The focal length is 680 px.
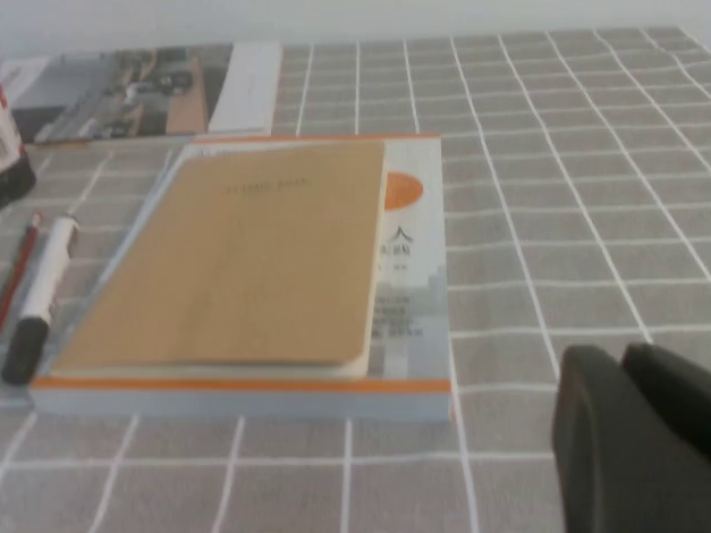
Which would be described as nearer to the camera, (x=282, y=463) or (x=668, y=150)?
(x=282, y=463)

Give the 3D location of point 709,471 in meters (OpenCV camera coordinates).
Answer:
(0.038, 0.022, 0.075)

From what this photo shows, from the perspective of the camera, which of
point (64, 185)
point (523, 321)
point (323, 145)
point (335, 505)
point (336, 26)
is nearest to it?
point (335, 505)

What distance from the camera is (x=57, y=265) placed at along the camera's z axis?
39.5cm

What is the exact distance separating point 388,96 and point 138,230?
28.5cm

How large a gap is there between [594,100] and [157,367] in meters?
0.433

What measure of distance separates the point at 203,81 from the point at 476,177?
11.87 inches

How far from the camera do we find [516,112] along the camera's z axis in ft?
1.846

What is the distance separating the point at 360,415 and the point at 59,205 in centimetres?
29.1

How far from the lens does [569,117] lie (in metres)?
0.549

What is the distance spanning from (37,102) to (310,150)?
310 mm

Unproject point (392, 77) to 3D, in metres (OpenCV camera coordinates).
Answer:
(0.035, -0.177, 0.644)

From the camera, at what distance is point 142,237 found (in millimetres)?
390

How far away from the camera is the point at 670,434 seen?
0.084 m

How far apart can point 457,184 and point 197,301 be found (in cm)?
21.4

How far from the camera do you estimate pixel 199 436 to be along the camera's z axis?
0.299 m

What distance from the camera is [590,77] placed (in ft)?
2.011

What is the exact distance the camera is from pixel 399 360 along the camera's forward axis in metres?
0.306

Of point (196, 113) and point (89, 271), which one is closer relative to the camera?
point (89, 271)

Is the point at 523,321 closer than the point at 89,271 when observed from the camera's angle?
Yes

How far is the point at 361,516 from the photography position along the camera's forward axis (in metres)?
0.262

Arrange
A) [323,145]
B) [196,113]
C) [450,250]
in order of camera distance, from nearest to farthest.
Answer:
1. [450,250]
2. [323,145]
3. [196,113]

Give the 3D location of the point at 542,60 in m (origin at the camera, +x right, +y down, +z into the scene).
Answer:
(0.176, -0.194, 0.654)
